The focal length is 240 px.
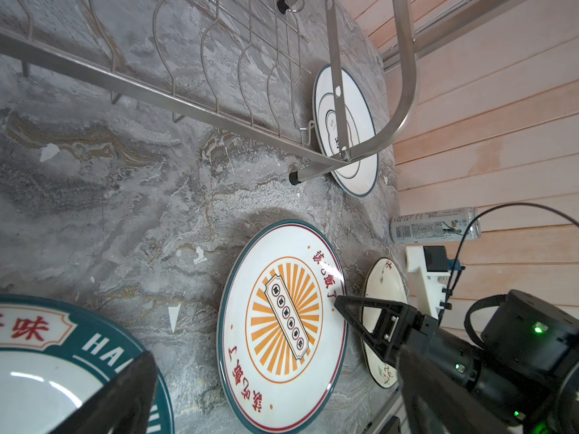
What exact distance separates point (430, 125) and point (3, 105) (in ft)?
2.402

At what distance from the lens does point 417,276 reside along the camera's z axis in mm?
301

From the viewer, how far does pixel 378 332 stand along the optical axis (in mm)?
293

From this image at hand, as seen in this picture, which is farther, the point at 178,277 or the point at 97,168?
the point at 178,277

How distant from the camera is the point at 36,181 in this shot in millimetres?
139

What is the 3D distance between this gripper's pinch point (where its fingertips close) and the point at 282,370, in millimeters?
192

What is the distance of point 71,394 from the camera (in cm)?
13.2

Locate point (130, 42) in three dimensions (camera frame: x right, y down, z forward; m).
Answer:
(-0.127, -0.130, 0.190)

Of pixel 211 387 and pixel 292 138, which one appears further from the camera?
pixel 292 138

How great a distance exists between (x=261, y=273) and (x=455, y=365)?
0.212m

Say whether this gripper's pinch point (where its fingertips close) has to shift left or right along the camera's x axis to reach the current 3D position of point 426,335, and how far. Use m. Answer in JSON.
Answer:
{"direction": "right", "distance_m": 0.148}

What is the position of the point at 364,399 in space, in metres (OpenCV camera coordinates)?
(0.116, 0.267, 0.379)

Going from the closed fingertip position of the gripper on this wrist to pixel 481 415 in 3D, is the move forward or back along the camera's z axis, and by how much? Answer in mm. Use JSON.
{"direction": "back", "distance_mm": 29}

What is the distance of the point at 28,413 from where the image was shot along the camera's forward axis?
123 millimetres

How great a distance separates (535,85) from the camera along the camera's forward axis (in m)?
0.514

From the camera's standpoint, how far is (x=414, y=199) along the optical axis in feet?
2.130

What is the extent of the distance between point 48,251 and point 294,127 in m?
0.279

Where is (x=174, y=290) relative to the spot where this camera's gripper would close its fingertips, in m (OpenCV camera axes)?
(-0.087, 0.002, 0.097)

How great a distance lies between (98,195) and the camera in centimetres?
16.1

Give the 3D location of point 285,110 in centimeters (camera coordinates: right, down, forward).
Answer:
(-0.7, -13.0, 32.4)

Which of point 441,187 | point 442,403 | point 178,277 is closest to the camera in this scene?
point 442,403

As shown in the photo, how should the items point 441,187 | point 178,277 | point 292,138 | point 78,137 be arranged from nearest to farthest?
point 78,137 → point 178,277 → point 292,138 → point 441,187

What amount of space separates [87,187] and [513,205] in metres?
0.703

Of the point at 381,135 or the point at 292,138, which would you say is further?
the point at 292,138

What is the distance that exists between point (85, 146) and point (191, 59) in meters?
0.127

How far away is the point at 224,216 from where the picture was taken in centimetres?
23.3

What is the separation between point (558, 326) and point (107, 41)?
42.1 cm
